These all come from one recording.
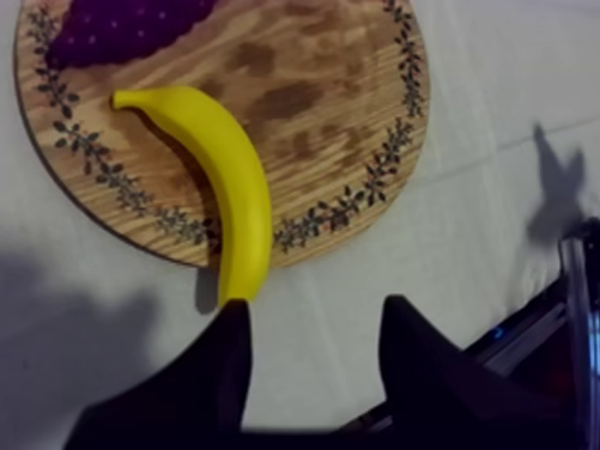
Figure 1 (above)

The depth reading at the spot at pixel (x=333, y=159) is 0.350 metres.
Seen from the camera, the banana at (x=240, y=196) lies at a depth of 0.274 metres.
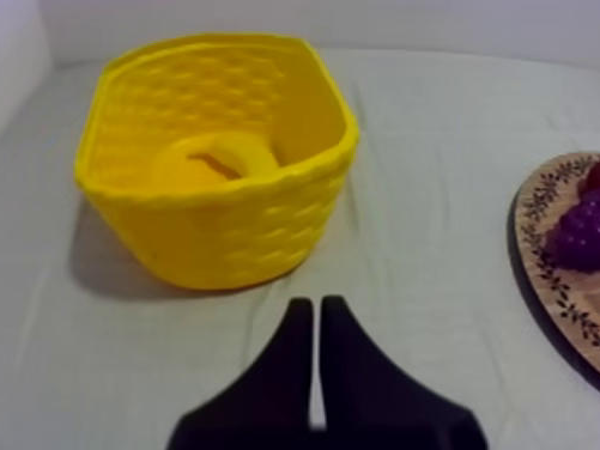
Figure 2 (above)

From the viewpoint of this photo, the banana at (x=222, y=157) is 0.453 metres away.
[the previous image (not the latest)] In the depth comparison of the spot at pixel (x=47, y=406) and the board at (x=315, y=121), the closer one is the spot at pixel (x=47, y=406).
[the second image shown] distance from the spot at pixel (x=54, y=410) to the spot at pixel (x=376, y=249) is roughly 0.285 metres
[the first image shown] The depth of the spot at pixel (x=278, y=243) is 0.317 metres.
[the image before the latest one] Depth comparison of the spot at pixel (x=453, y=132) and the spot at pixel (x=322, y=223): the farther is the spot at pixel (x=453, y=132).
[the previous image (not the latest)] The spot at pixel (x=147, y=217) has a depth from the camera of 0.280 metres.
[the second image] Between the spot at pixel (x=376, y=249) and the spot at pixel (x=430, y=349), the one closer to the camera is the spot at pixel (x=430, y=349).
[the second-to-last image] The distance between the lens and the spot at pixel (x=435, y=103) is 0.412 metres.
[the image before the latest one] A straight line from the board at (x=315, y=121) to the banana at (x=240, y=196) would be 0.108 metres long.
